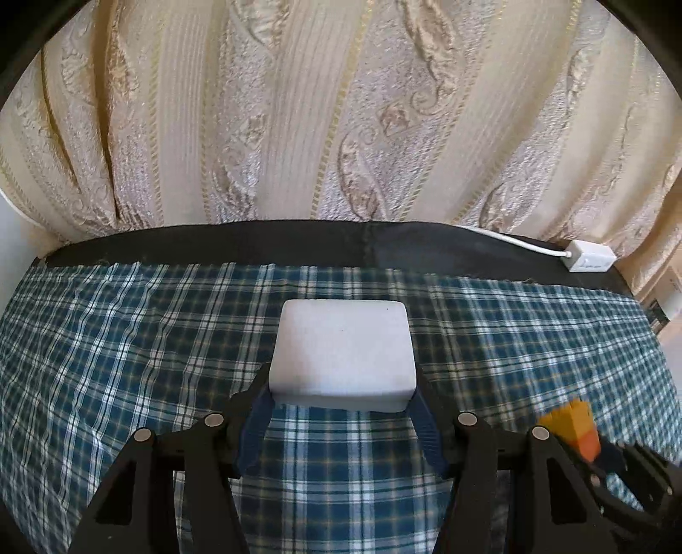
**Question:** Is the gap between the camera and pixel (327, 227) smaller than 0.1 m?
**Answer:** No.

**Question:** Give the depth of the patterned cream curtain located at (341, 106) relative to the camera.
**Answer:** Roughly 0.177 m.

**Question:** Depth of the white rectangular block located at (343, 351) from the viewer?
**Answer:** Roughly 0.105 m.

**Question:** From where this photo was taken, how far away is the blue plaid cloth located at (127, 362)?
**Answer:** Roughly 0.152 m.

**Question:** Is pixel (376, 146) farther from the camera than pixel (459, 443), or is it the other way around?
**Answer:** Pixel (376, 146).

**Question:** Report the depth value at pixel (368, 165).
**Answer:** Roughly 0.227 m.

